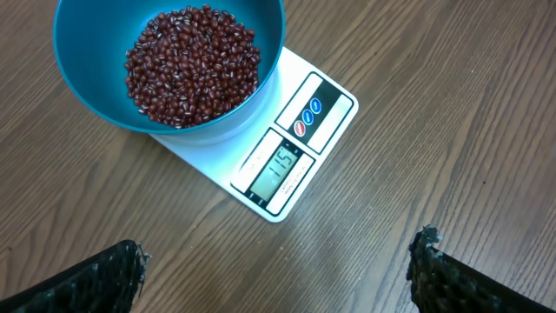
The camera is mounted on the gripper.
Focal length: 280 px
Q1. Estimate the left/right move needed to align the gripper with the display at (274, 170).
A1. Left: 0.004 metres

Q2. How far is the white scale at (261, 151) from the end of the gripper fingers?
Options: 0.327 metres | 0.180 metres
A2. 0.180 metres

Q3. right of the claw: the bowl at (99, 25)?
Options: No | Yes
A3. No

